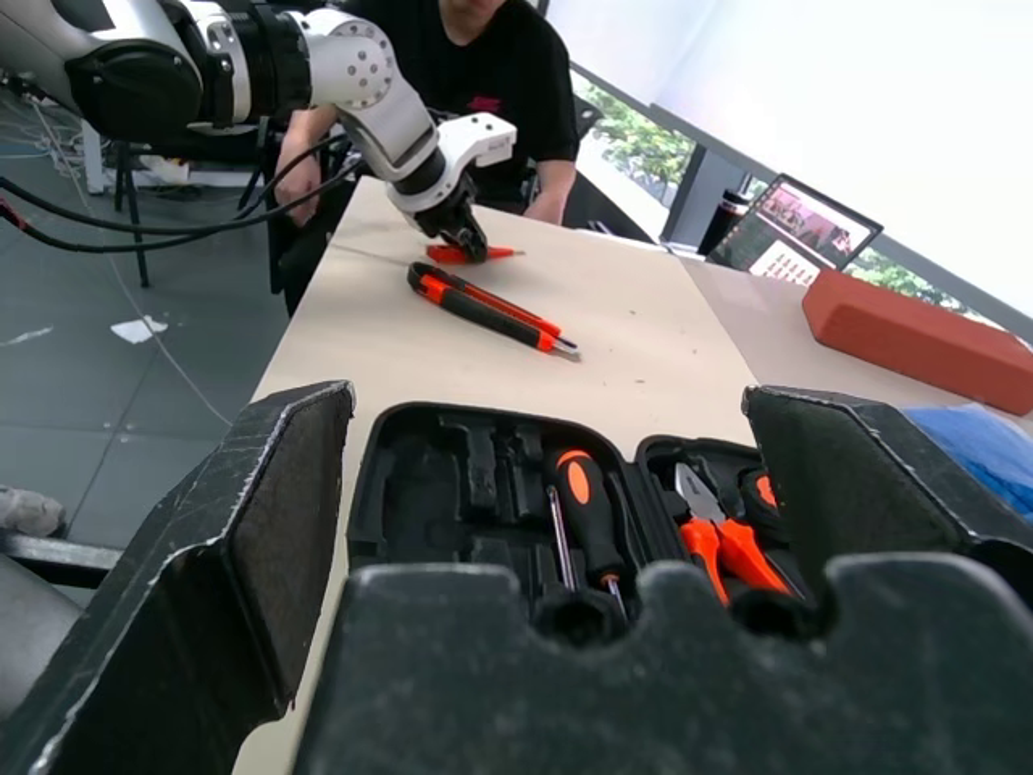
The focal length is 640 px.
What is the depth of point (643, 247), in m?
0.778
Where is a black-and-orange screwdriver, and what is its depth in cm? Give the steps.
Position in the image: (578, 475)
Edges: (577, 538), (614, 528)
Span in pixels = sqrt((614 - 577)^2 + (538 - 528)^2) = 38 px
Actual span ≈ 2.0 cm
Depth = focal length * actual span / span in pixels = 640 * 2.0 / 38 = 33.7 cm
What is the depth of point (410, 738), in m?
0.040
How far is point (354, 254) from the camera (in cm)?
54.4
